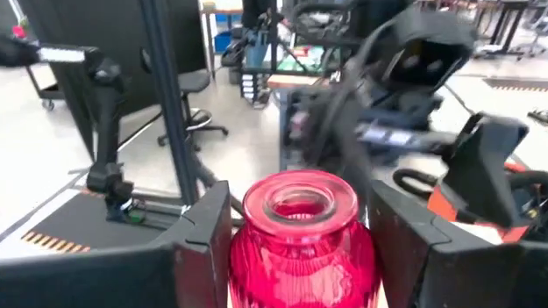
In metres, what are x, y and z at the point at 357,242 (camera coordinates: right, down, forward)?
(0.026, 0.027, 0.087)

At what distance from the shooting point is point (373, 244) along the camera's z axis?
3.74 inches

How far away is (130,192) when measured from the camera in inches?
31.52

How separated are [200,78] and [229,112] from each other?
695 millimetres

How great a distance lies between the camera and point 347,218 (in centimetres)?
8.1

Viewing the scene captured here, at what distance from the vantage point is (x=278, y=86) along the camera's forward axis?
181.8cm

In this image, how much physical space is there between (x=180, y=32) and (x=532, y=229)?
3.610m

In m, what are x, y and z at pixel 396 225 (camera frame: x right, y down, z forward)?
(0.036, 0.021, 0.084)

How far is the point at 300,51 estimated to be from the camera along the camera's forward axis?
2.280 m

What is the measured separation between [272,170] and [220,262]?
90.11 inches

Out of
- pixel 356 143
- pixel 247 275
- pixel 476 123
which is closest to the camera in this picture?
pixel 247 275

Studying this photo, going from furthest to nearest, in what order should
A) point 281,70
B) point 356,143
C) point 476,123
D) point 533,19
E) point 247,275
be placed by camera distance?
1. point 533,19
2. point 281,70
3. point 476,123
4. point 356,143
5. point 247,275

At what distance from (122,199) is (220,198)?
81.3 cm

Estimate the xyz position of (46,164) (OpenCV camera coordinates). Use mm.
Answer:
(-2123, 99, 2611)

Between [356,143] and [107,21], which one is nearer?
[356,143]

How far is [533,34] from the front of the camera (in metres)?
4.651

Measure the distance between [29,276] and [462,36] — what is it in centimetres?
24.6

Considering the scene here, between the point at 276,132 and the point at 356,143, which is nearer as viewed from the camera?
the point at 356,143

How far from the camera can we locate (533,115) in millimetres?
2984

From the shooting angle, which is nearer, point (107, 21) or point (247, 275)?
point (247, 275)

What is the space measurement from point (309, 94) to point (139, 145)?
9.746ft

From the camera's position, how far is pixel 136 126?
319.2 centimetres

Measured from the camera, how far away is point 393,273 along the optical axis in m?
0.088
